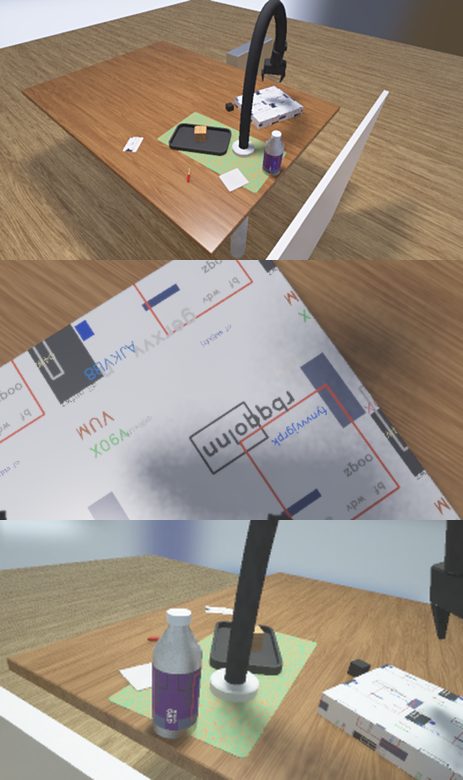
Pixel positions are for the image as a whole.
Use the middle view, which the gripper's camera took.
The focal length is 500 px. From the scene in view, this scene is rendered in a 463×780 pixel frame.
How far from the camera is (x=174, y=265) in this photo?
273mm

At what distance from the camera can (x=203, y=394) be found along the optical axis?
0.261 metres

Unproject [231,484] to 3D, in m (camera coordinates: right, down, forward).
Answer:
(0.000, 0.048, 0.253)

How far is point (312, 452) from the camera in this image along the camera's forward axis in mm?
258

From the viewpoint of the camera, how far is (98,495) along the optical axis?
0.817 ft

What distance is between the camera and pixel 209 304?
0.270m

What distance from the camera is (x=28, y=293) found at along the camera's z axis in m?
0.310

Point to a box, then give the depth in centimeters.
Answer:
[173, 455], 25.4 centimeters

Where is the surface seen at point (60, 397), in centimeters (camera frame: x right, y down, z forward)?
(-8.9, 0.4, 25.7)

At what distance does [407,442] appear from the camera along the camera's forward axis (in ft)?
1.000

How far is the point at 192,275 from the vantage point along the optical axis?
0.893 feet
